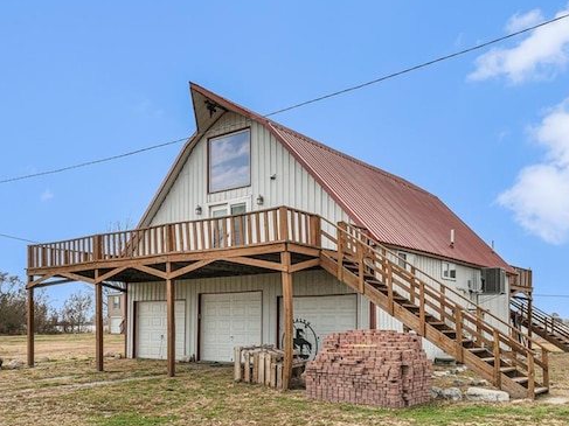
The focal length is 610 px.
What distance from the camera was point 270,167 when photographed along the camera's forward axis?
1801cm

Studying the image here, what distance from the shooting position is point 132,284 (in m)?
22.3

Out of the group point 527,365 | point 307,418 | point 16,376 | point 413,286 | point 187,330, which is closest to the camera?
point 307,418

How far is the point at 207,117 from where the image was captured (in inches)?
768

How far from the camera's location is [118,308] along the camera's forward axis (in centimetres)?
5915

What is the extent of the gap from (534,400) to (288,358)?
4.93 m

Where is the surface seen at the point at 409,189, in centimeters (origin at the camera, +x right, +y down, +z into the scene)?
(521, -97, 2511)

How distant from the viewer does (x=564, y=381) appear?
554 inches

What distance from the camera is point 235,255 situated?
14.3 metres

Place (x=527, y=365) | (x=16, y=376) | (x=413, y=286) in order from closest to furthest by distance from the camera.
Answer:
(x=527, y=365) < (x=413, y=286) < (x=16, y=376)

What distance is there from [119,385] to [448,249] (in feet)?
37.8

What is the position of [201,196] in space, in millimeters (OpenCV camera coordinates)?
(-2676, -529, 19861)

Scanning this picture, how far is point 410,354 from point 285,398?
2.57 metres

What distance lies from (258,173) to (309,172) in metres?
1.97

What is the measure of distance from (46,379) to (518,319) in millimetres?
20365

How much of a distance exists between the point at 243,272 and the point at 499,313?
37.5 feet

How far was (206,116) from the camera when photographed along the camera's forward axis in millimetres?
19492

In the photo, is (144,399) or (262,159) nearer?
(144,399)

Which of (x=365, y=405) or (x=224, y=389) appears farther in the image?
(x=224, y=389)

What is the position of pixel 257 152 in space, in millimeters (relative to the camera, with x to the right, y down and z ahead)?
(-801, -1826, 18362)

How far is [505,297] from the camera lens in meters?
24.4

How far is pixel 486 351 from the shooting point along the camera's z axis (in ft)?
39.9

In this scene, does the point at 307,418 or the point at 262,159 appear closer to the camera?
the point at 307,418
